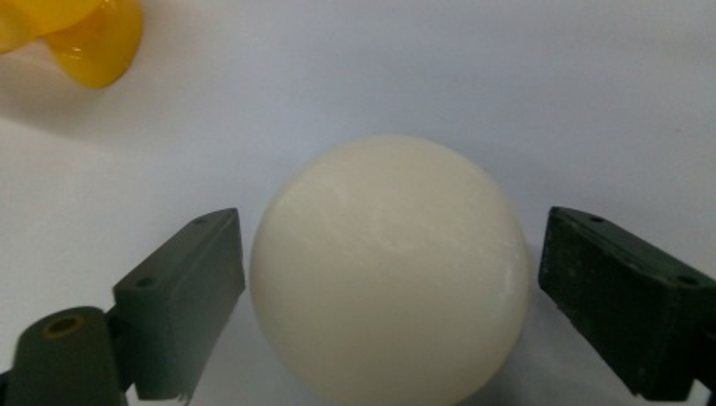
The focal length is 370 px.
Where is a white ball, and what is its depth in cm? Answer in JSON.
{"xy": [390, 274], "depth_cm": 8.1}
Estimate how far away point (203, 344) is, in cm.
7.4
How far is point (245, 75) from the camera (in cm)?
14.7
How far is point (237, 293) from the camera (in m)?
0.09
